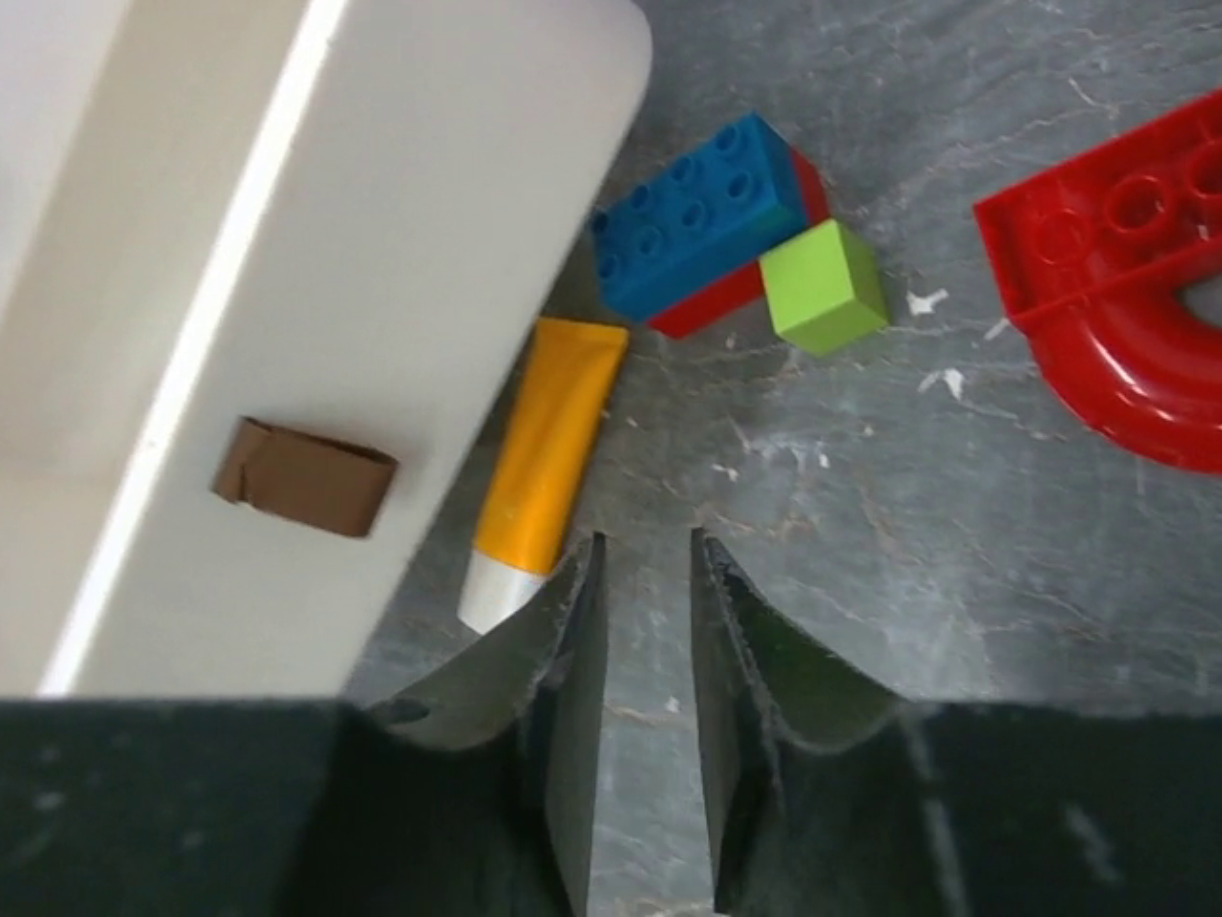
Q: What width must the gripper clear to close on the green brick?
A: Around 32 mm
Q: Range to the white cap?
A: Around 289 mm
